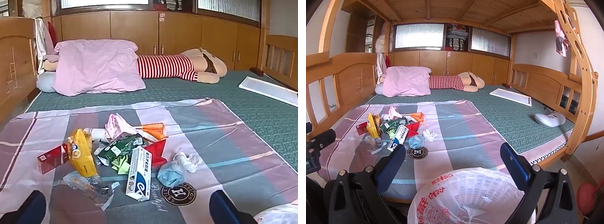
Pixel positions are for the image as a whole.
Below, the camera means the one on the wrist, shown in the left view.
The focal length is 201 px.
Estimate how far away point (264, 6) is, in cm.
125.9
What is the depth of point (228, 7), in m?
1.361
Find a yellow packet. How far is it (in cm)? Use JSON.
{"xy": [82, 156], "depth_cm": 43.5}
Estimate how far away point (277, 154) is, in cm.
52.4
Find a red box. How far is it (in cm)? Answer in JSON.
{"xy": [52, 158], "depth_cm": 47.8}
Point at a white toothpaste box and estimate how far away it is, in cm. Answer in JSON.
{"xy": [139, 174], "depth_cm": 43.5}
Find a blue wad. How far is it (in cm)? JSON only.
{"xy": [170, 174], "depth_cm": 44.7}
